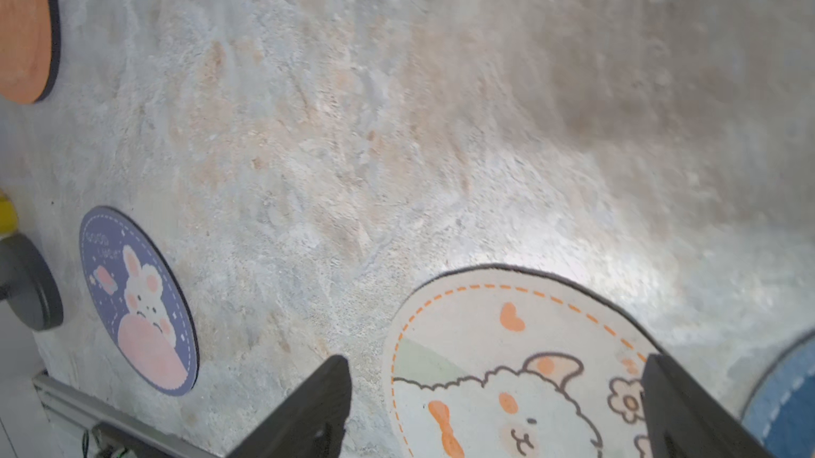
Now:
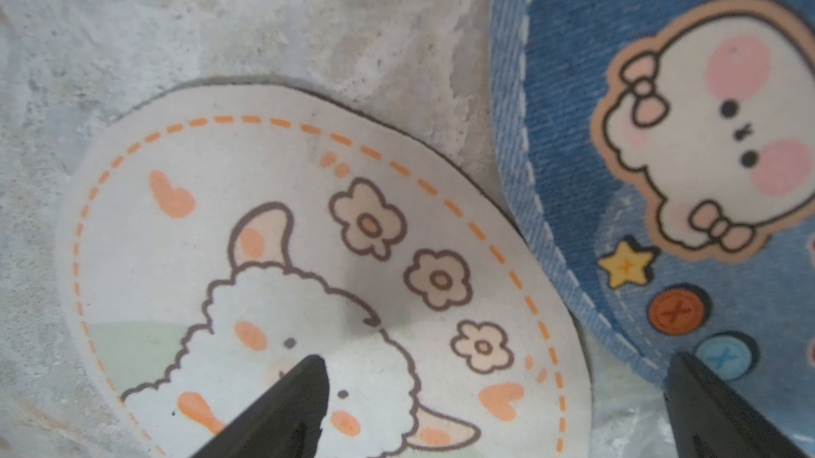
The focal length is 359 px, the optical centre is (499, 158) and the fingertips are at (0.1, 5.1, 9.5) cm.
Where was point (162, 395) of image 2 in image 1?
[422, 393]
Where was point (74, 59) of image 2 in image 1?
[494, 227]
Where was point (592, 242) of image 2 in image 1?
out of view
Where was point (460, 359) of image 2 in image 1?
out of view
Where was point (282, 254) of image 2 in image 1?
[561, 381]
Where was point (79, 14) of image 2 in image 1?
[513, 212]
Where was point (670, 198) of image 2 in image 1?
out of view
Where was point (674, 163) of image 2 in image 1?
out of view
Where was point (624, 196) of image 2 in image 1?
out of view
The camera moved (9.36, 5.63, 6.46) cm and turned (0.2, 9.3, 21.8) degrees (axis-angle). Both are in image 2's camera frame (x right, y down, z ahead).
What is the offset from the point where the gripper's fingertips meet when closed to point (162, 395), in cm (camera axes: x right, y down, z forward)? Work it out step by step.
Match in image 1: (422, 393)
Lens distortion: small
Corrected for the turn = (422, 393) rotated by (-0.2, -9.3, -21.8) degrees = (458, 425)
Disparity in x = 458 - 162 = 296 px
Pixels from centre = 458 - 499 = -41 px
Depth = (focal length * move right - pixels from centre * move ahead) / disparity = (359 * 9.36 - (-41) * 6.46) / 296 = (3360.24 - (-264.86)) / 296 = 3625.1 / 296 = 12.2 cm
Right of the camera ≈ -11.5 cm
Down from the camera ≈ 7.5 cm
Offset = (right, down, depth) - fingertips = (-11.5, 7.5, 12.2) - (0.1, 5.1, 9.5) = (-11.6, 2.4, 2.7) cm
Between the fingers? no
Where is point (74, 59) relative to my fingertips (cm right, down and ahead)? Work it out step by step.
Match in image 1: (494, 227)
Lens distortion: small
Corrected for the turn = (494, 227) rotated by (-0.2, -9.3, -21.8) degrees = (463, 237)
Disparity in x = 463 - 74 = 389 px
Pixels from centre = 463 - 499 = -36 px
Depth = (focal length * move right - pixels from centre * move ahead) / disparity = (359 * 9.36 - (-36) * 6.46) / 389 = (3360.24 - (-232.56)) / 389 = 3592.8 / 389 = 9.2 cm
Right of the camera ≈ -11.0 cm
Down from the camera ≈ -2.4 cm
Offset = (right, down, depth) - fingertips = (-11.0, -2.4, 9.2) - (0.1, 5.1, 9.5) = (-11.1, -7.5, -0.3) cm
Between the fingers? no
